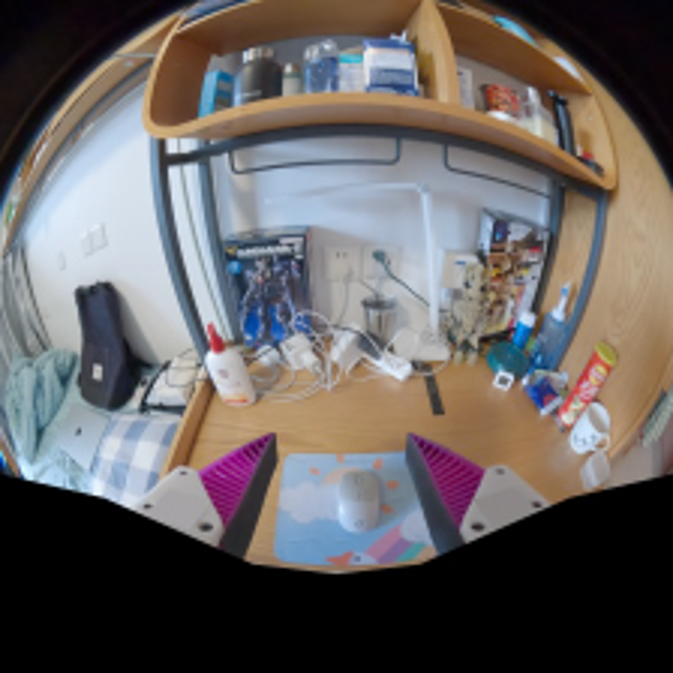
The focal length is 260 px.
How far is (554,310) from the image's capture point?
48.2cm

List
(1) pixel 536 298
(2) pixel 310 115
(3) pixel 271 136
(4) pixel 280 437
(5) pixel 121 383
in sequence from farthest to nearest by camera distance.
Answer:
(5) pixel 121 383
(1) pixel 536 298
(4) pixel 280 437
(3) pixel 271 136
(2) pixel 310 115

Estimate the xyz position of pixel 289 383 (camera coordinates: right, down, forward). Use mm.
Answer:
(-108, 109, 592)

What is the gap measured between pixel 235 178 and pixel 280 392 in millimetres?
507

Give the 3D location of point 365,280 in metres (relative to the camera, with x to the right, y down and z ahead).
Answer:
(0.069, -0.135, 0.638)

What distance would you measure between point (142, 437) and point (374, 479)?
1.814 feet

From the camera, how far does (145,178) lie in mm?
465

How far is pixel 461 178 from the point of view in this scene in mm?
475

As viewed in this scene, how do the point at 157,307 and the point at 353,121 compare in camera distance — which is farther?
the point at 157,307

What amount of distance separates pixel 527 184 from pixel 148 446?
113.6 cm

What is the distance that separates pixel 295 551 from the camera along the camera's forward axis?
29.3 cm

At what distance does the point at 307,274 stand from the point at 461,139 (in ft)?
1.41

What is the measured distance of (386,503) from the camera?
0.36 meters

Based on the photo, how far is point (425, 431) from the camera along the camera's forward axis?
471mm

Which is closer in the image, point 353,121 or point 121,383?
point 353,121

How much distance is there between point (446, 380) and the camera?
57.7cm

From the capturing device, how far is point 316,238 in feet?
1.92

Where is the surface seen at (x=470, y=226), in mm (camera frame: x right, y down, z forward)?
(325, -266, 543)

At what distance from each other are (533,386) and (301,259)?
24.48 inches

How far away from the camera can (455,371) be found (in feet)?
1.96

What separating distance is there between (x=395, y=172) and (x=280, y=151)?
254mm

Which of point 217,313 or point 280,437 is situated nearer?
point 280,437

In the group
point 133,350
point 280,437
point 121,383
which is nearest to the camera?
point 280,437
